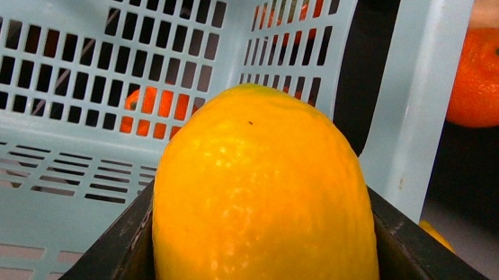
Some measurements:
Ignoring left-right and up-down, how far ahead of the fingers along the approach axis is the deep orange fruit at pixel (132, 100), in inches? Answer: The deep orange fruit at pixel (132, 100) is 7.4 inches ahead.
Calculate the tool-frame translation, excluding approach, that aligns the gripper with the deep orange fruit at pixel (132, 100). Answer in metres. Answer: To center the deep orange fruit at pixel (132, 100) on the tool axis, the gripper moves 0.086 metres left and 0.072 metres down.
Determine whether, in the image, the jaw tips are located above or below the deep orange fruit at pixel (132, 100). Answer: In the image, the jaw tips are below the deep orange fruit at pixel (132, 100).
